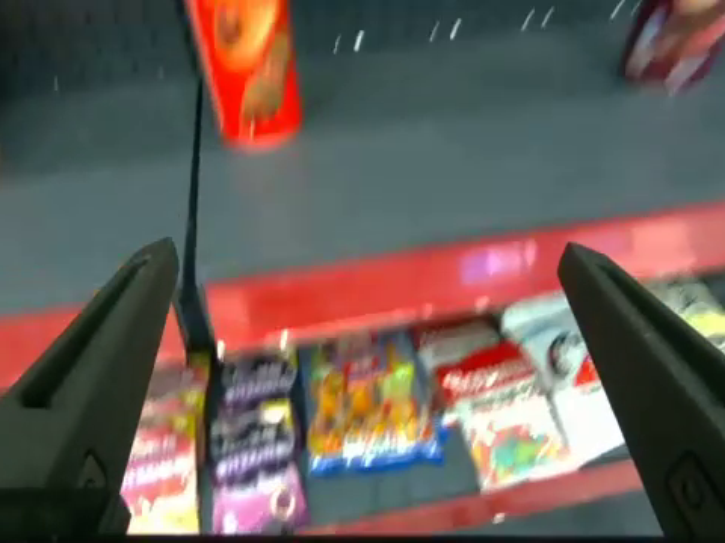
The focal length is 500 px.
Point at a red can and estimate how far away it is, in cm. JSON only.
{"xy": [242, 29], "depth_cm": 31.3}
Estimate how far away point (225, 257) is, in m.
0.274
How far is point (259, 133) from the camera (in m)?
0.362
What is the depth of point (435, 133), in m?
0.361
